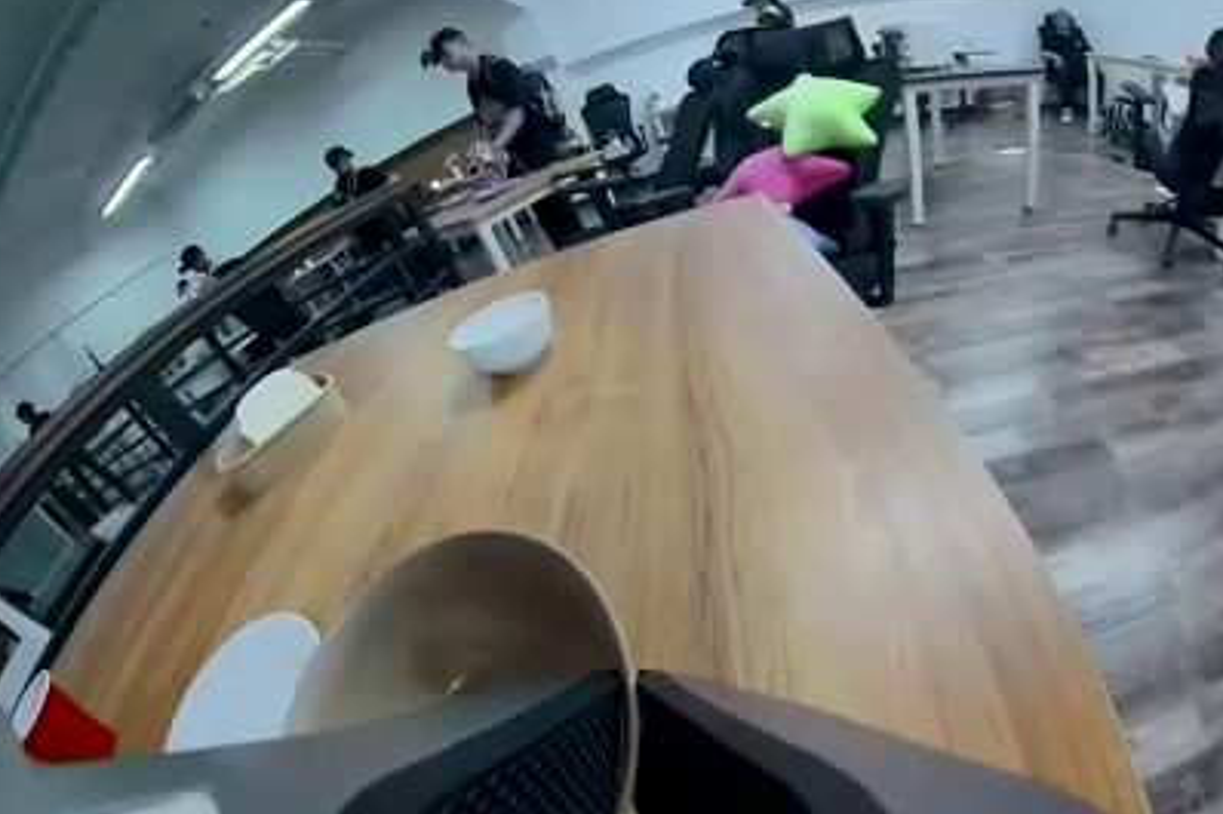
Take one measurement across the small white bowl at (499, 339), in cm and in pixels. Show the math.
Physical size: about 8.5 cm
Edges: (467, 358), (552, 316)
Size in the image = sqrt((552 - 467)^2 + (358 - 316)^2) = 95 px
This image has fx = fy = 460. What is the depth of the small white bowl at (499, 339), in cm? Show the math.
Distance from the camera = focal length * physical size / size in the image = 460 * 8.5 / 95 = 41.2 cm
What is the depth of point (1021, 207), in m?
2.022
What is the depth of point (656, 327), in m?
0.403
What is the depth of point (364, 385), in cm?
56.9
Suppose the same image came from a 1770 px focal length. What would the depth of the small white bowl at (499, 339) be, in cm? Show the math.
Distance from the camera = focal length * physical size / size in the image = 1770 * 8.5 / 95 = 158.4 cm
